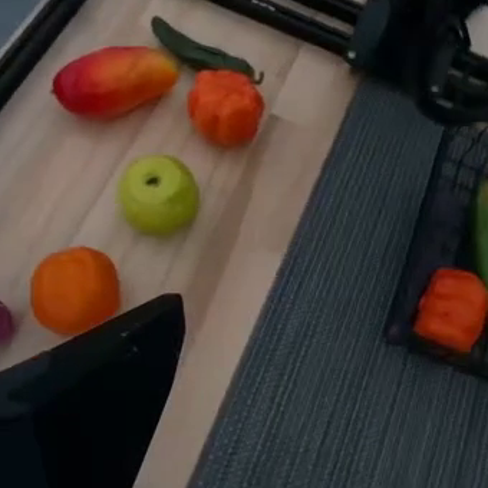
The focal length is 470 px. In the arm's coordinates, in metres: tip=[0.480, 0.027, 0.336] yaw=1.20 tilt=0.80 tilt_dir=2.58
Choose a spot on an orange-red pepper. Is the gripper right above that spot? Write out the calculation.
Orange-red pepper: pixel (455, 302)
Spot straight below the gripper: (255, 420)
Gap right in the picture ≈ 0.169 m
Gap up in the picture ≈ 0.096 m
Picture right, in the arm's axes = (cos(yaw), sin(yaw)) = (cos(1.20), sin(1.20)) = (0.362, 0.932)
Picture up, in the arm's axes = (-sin(yaw), cos(yaw)) = (-0.932, 0.362)
Move = gap right * picture right + gap up * picture up = 0.169 * (0.362, 0.932) + 0.096 * (-0.932, 0.362) = (-0.028, 0.192) m
New position = tip + move = (0.480, 0.027) + (-0.028, 0.192) = (0.452, 0.219) m
Length of the move = sqrt((-0.028)^2 + 0.192^2) = 0.194 m
Lined up (within 0.02 m)? 0.194 >= 0.02, so no
